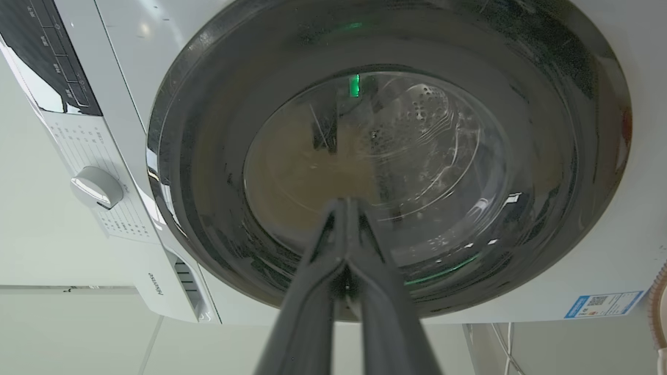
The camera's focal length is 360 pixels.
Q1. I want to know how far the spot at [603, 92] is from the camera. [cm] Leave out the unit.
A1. 31.8

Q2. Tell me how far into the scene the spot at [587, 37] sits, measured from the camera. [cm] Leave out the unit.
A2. 29.4

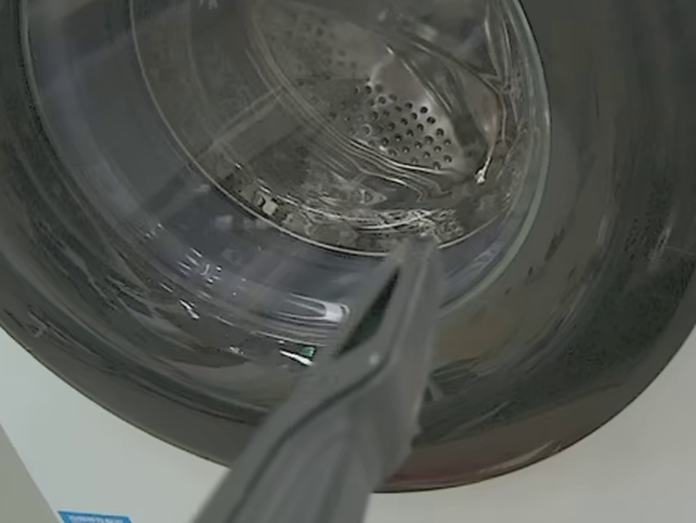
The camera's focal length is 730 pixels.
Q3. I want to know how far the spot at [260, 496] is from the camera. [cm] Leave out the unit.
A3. 8.1

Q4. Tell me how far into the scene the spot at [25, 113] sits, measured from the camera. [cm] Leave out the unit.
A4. 49.6

